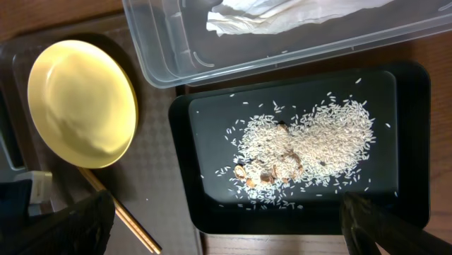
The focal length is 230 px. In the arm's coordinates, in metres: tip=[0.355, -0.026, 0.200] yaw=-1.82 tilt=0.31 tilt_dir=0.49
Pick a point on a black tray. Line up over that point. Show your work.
Black tray: pixel (393, 86)
Where the gripper would land: (259, 122)
Error right in the image: about 0.147 m
Error up in the image: about 0.048 m
Image right, in the arm's axes = (cos(yaw), sin(yaw)) = (cos(-1.82), sin(-1.82)) = (-0.247, -0.969)
Image up, in the arm's axes = (-sin(yaw), cos(yaw)) = (0.969, -0.247)
Move = error right * image right + error up * image up = 0.147 * (-0.247, -0.969) + 0.048 * (0.969, -0.247) = (0.010, -0.154) m
Goal = tip + move = (0.355, -0.026) + (0.010, -0.154) = (0.365, -0.180) m
Distance to move = sqrt(0.010^2 + (-0.154)^2) = 0.154 m
Lined up before moving (within 0.02 m)? 0.154 >= 0.02, so no
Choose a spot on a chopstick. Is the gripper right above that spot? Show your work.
Chopstick: pixel (128, 219)
Where the gripper would land: (259, 122)
Error right in the image: about -0.209 m
Error up in the image: about -0.173 m
Image right, in the arm's axes = (cos(yaw), sin(yaw)) = (cos(-1.82), sin(-1.82)) = (-0.247, -0.969)
Image up, in the arm's axes = (-sin(yaw), cos(yaw)) = (0.969, -0.247)
Move = error right * image right + error up * image up = -0.209 * (-0.247, -0.969) + (-0.173) * (0.969, -0.247) = (-0.116, 0.245) m
Goal = tip + move = (0.355, -0.026) + (-0.116, 0.245) = (0.239, 0.219) m
Distance to move = sqrt((-0.116)^2 + 0.245^2) = 0.271 m
Lined up (within 0.02 m)? 0.271 >= 0.02, so no
